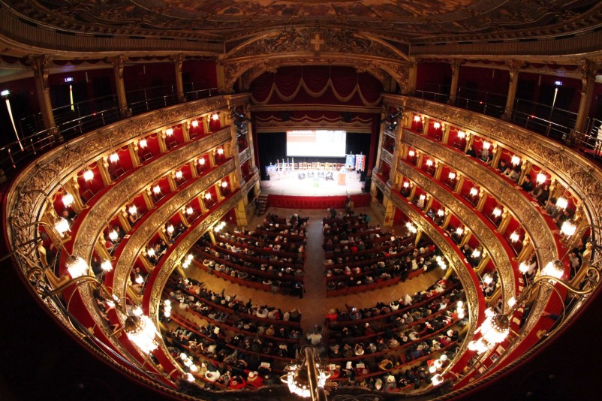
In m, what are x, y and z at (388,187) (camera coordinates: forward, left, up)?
(18.76, -5.27, 0.81)

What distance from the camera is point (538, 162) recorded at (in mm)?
9240

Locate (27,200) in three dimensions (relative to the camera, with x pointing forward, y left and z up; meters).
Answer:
(6.34, 5.30, 0.02)

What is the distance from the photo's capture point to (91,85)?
37.9 feet

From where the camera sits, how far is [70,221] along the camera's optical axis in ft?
31.0

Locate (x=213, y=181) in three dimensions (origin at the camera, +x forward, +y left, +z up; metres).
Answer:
(16.95, 4.61, 1.04)

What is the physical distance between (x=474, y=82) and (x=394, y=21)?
19.2 feet

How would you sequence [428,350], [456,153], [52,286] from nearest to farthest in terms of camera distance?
[52,286]
[428,350]
[456,153]

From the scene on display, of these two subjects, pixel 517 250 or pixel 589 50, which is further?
pixel 517 250

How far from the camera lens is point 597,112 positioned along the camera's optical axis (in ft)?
29.1

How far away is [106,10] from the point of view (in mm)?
7343

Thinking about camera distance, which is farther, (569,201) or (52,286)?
(569,201)

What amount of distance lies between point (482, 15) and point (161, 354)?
41.1 feet

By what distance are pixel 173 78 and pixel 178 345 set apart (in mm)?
11488

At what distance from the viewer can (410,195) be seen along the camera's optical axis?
17.9m

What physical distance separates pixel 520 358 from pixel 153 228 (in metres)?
12.9

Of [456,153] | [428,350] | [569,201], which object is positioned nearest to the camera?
[569,201]

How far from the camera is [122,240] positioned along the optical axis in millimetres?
11557

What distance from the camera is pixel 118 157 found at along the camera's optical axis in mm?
12451

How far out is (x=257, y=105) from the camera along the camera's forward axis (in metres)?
19.9

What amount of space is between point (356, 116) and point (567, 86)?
1146 centimetres

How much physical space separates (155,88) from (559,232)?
15.4m

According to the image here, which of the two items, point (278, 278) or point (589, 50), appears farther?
point (278, 278)
